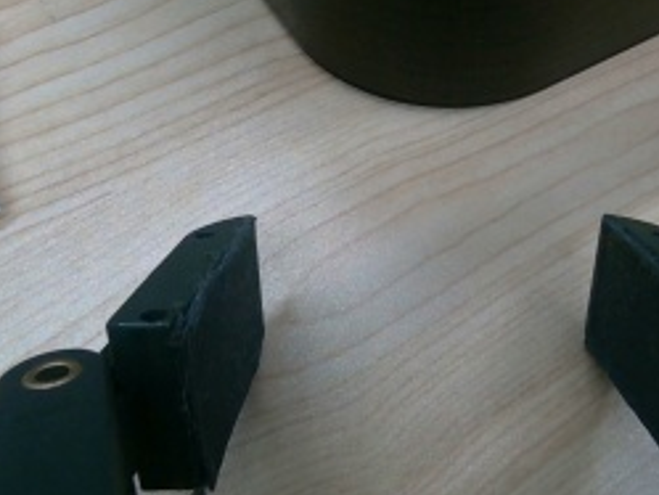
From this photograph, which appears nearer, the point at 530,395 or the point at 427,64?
the point at 530,395

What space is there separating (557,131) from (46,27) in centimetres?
12.5

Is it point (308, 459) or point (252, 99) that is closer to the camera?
point (308, 459)

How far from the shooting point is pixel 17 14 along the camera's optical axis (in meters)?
0.153

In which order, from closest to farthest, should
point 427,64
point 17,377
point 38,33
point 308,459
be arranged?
point 17,377 → point 308,459 → point 427,64 → point 38,33

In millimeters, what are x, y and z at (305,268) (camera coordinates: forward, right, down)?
(112, -4, 4)

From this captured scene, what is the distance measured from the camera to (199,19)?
5.80 inches

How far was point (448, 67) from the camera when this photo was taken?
11.7 cm

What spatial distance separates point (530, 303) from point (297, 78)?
7.3cm

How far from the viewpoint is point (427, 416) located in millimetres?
96

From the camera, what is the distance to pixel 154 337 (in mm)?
66

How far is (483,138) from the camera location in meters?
0.123

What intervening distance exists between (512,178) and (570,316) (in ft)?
0.105

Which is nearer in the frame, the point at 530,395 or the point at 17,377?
the point at 17,377

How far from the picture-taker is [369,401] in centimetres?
9.8

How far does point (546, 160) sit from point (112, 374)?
3.70 inches

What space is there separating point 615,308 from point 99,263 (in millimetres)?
94

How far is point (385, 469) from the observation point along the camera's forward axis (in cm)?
9.3

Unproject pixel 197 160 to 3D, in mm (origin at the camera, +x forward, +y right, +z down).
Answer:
(126, -28, -18)

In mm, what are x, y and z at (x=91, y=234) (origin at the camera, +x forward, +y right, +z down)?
(120, -47, -2)

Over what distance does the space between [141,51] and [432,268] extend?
8.8cm

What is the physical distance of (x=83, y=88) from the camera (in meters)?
0.139

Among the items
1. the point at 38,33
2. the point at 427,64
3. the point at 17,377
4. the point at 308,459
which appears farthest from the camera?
the point at 38,33
